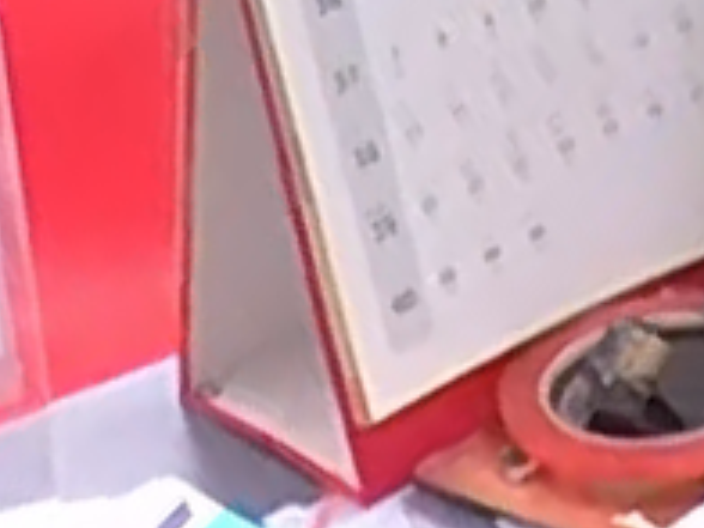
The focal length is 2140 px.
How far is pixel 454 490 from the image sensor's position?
69.0 cm

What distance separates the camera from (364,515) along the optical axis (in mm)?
694

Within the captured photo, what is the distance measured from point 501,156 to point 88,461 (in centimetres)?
17.2

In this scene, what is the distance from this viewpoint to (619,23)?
0.745 meters

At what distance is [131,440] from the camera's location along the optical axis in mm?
742

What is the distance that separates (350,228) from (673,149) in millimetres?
153

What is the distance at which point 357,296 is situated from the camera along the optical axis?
0.675 m

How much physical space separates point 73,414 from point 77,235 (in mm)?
863

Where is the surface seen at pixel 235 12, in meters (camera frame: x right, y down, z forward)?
(-0.036, -0.078, 0.669)

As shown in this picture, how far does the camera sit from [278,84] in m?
0.664

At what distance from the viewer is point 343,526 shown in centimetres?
69.4

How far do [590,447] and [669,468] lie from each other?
2.9 centimetres

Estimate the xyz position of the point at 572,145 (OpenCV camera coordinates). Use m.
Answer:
(0.076, -0.041, 0.734)

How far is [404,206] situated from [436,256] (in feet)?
0.068

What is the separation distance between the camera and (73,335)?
164.1 centimetres

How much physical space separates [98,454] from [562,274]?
6.57 inches

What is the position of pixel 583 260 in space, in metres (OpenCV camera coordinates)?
(0.079, -0.001, 0.735)

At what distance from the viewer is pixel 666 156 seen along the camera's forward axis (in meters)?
0.765
